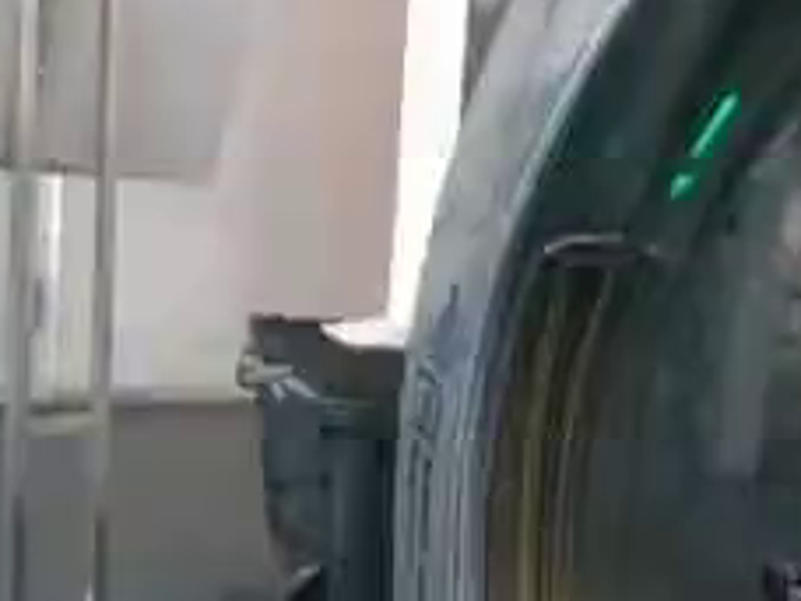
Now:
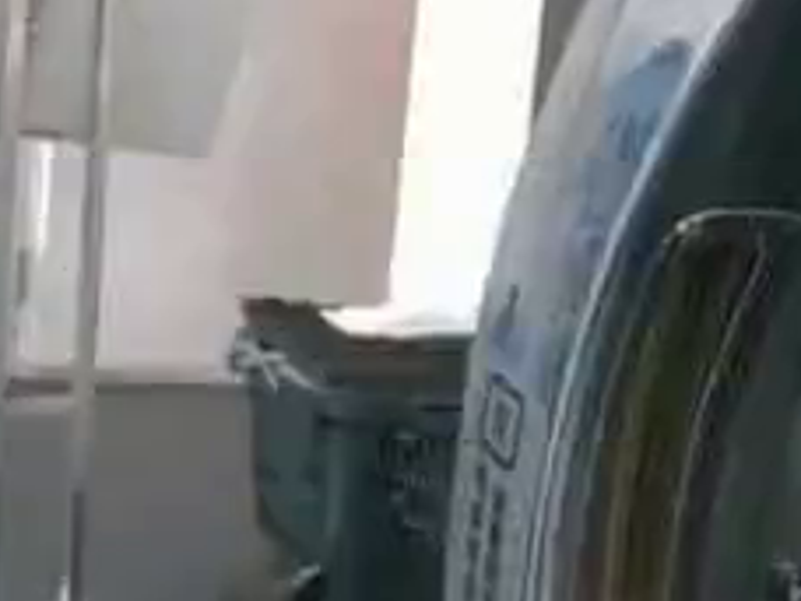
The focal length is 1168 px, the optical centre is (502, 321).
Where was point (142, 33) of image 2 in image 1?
[144, 71]
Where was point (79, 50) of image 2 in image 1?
[86, 90]
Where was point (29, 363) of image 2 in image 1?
[49, 387]
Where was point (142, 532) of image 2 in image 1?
[161, 543]
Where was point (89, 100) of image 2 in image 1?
[97, 135]
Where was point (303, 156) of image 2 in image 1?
[306, 177]
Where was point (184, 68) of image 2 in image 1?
[185, 102]
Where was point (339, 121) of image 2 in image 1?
[339, 141]
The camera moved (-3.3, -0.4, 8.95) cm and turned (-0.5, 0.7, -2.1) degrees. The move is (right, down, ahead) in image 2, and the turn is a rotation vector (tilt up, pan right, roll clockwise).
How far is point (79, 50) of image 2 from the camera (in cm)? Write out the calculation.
Same point in image 1: (86, 90)
Lens distortion: small
Corrected for the turn = (86, 90) rotated by (0.5, -0.7, 2.1) degrees = (78, 63)
Disparity in y = 63 - 50 = 13 px
Pixels from centre = 63 - 321 = -258 px
Depth = (focal length * move down - pixels from centre * move ahead) / disparity = (1168 * (-0.4) - (-258) * 8.95) / 13 = (-467.2 - (-2309.1)) / 13 = 1841.9 / 13 = 141.7 cm
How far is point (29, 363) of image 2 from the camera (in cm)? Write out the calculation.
Same point in image 1: (49, 387)
Lens distortion: small
Corrected for the turn = (49, 387) rotated by (0.5, -0.7, 2.1) degrees = (31, 360)
Disparity in y = 360 - 363 = -3 px, too small to triangulate
Depth ~ 305.8 cm
